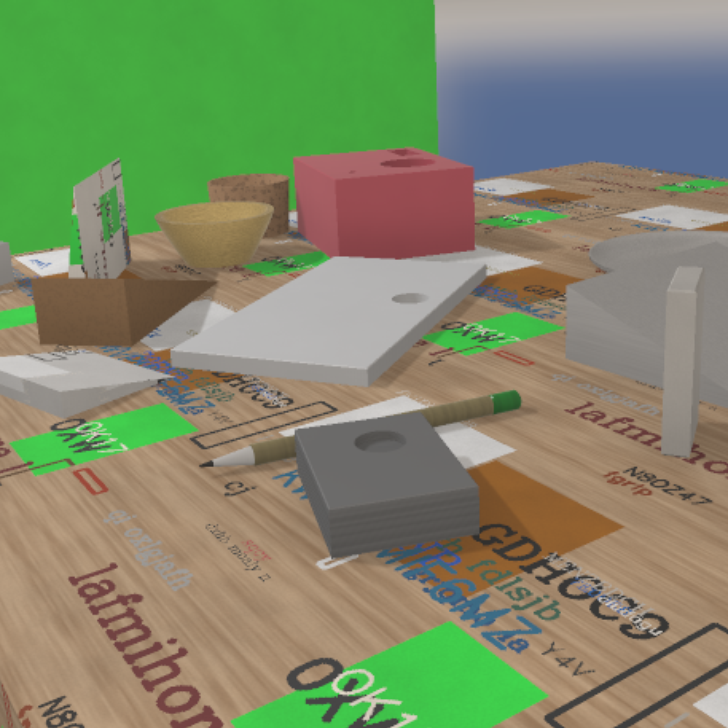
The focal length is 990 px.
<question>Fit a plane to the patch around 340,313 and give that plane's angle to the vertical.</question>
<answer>90°</answer>
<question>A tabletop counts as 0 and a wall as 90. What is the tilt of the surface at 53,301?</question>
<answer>90°</answer>
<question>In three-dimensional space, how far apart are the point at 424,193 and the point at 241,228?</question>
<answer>0.13 metres</answer>
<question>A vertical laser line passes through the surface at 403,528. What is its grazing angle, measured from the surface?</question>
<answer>0°</answer>
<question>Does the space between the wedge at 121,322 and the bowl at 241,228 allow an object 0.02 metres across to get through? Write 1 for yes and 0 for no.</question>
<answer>1</answer>
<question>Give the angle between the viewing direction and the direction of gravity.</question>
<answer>70°</answer>
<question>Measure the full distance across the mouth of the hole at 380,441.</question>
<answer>0.02 metres</answer>
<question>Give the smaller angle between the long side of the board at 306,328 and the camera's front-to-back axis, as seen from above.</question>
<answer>24°</answer>
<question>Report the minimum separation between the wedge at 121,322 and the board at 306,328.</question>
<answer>0.04 metres</answer>
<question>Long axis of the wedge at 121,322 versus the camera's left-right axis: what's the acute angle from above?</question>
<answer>78°</answer>
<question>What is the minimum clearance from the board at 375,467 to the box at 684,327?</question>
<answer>0.08 metres</answer>
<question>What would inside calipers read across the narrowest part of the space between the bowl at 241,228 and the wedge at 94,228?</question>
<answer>0.02 metres</answer>
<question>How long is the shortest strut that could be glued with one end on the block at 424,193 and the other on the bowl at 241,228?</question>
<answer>0.03 metres</answer>
